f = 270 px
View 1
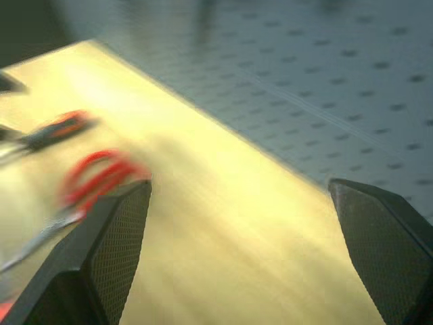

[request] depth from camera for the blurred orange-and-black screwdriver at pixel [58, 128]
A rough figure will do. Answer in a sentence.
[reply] The depth of the blurred orange-and-black screwdriver at pixel [58, 128] is 0.34 m.
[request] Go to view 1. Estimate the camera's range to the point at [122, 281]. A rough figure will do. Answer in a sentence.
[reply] The point at [122, 281] is at a depth of 0.08 m.
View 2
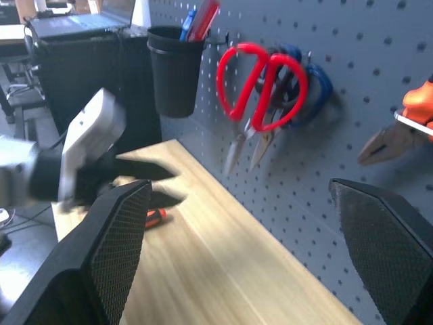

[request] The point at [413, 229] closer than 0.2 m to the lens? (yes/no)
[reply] yes
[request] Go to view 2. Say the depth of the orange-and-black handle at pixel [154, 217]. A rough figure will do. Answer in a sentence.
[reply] Relative to the camera, the orange-and-black handle at pixel [154, 217] sits at a depth of 0.44 m.
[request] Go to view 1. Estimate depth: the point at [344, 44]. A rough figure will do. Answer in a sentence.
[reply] The point at [344, 44] is at a depth of 0.20 m.
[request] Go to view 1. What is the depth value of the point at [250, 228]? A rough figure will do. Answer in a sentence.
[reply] From the look of it, the point at [250, 228] is 0.28 m from the camera.
